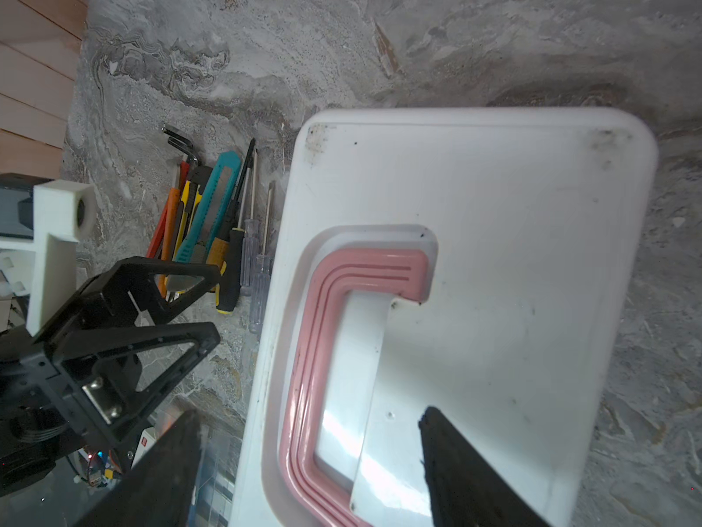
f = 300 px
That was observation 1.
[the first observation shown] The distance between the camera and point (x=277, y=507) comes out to 6.0 inches.
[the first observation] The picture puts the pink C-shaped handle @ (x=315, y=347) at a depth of 5.7 inches.
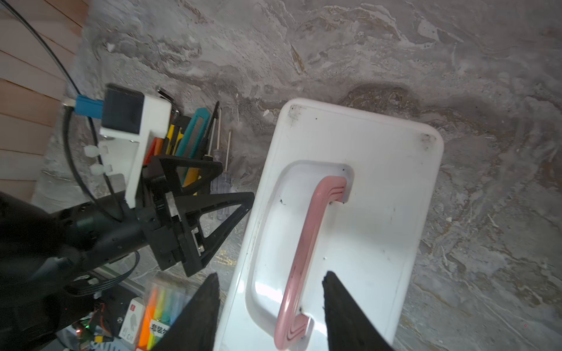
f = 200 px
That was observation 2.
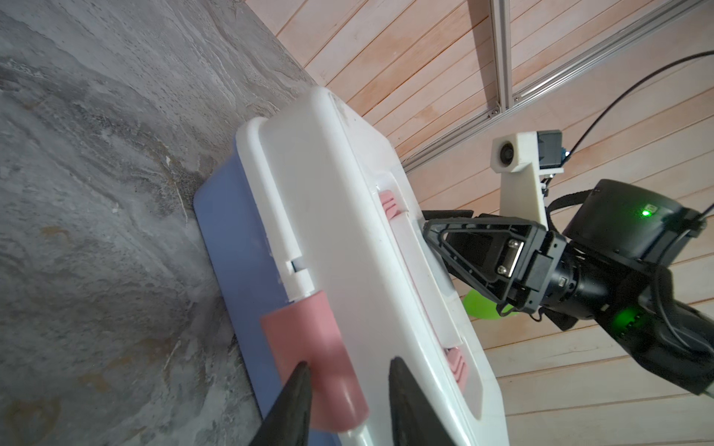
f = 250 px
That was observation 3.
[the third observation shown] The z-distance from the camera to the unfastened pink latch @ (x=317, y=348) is 4.6 inches.
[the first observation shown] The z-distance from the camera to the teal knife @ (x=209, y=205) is 11.9 inches.
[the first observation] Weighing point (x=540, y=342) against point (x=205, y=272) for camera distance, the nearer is point (x=540, y=342).
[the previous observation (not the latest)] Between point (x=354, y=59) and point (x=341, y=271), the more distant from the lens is point (x=354, y=59).
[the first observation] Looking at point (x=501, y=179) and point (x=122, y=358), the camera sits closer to point (x=501, y=179).
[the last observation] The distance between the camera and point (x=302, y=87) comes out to 18.2 inches.
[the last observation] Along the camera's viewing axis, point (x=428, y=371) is 4.6 inches out.
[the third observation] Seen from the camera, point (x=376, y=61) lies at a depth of 22.7 inches.
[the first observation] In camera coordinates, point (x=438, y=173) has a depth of 5.0 inches.
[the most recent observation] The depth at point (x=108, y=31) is 7.3 inches.
